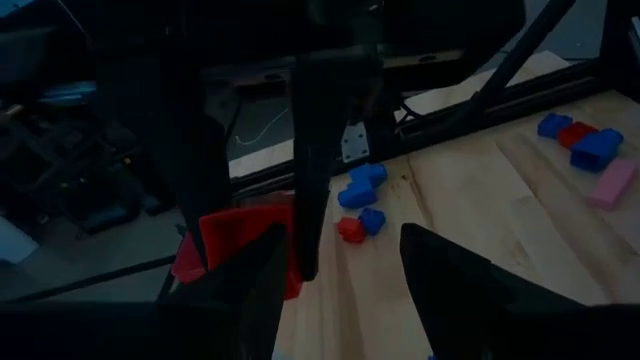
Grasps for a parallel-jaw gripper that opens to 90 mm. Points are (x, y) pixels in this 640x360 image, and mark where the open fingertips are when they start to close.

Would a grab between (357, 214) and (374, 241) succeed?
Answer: Yes

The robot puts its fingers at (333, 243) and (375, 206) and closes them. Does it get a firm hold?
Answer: Yes

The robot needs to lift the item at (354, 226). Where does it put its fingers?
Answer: [[353, 215], [370, 245]]

